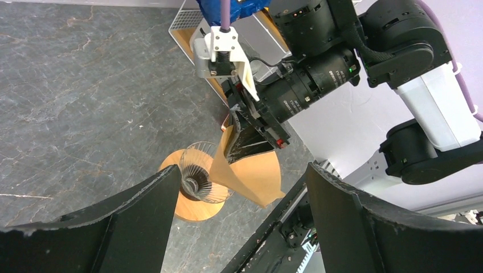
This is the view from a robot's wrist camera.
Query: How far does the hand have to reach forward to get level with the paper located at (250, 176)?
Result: 9.8cm.
